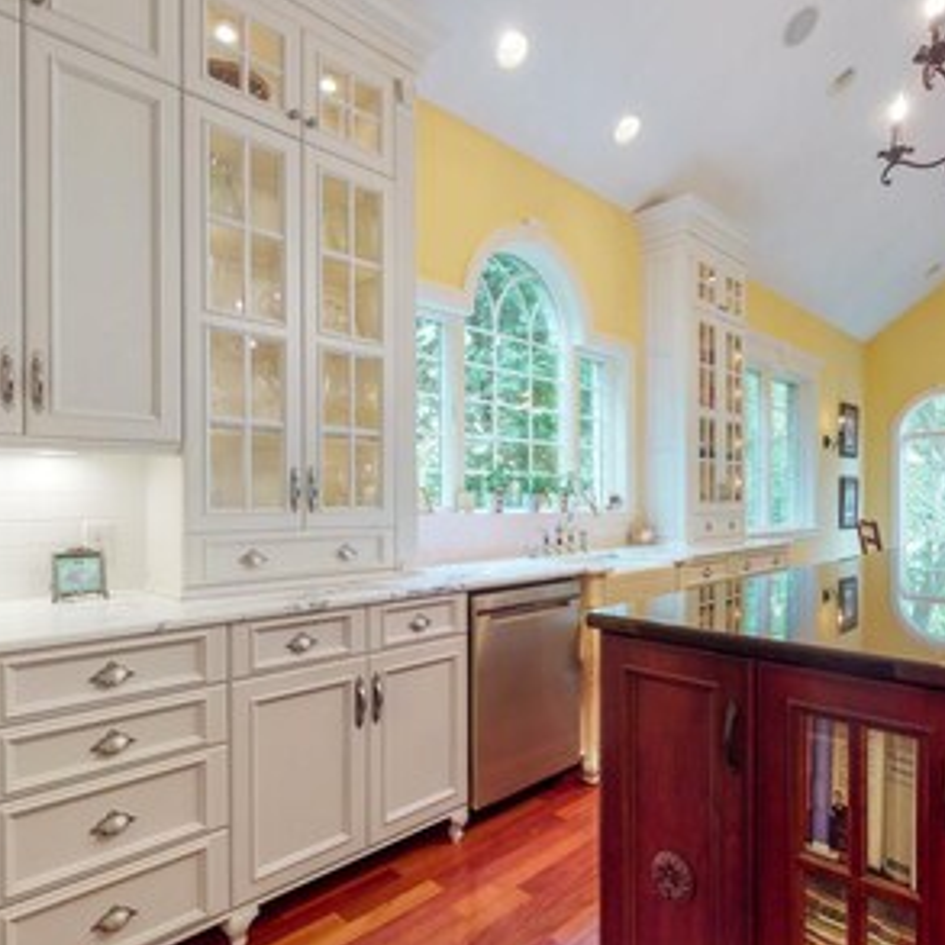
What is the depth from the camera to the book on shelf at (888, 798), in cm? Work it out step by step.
Opposite edges: (892, 732), (891, 881)
True span parallel to the image plane ≈ 21.5 cm
Apparent span = √((892 - 891)² + (881 - 732)²) = 149 px
Focal length ≈ 770 px
Distance = focal length · true span / apparent span = 770 · 21.5 / 149 = 111.1 cm
